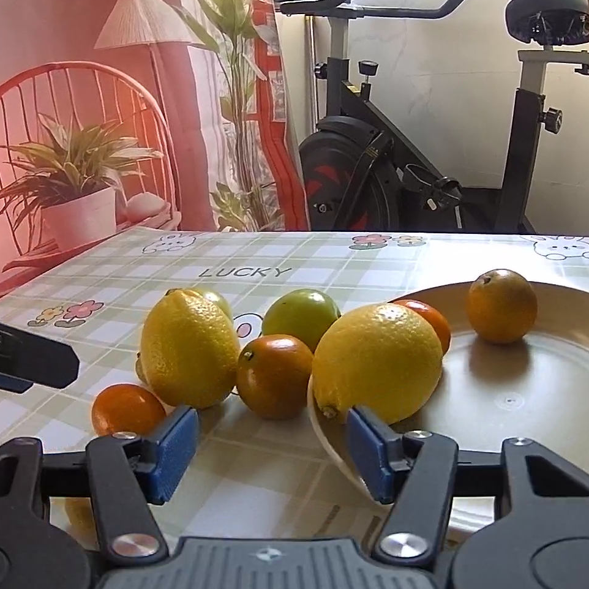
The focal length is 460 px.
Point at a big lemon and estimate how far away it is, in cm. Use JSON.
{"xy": [379, 357], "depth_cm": 18.3}
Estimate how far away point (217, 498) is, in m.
0.187
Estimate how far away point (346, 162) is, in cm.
122.2
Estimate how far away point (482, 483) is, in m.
0.084
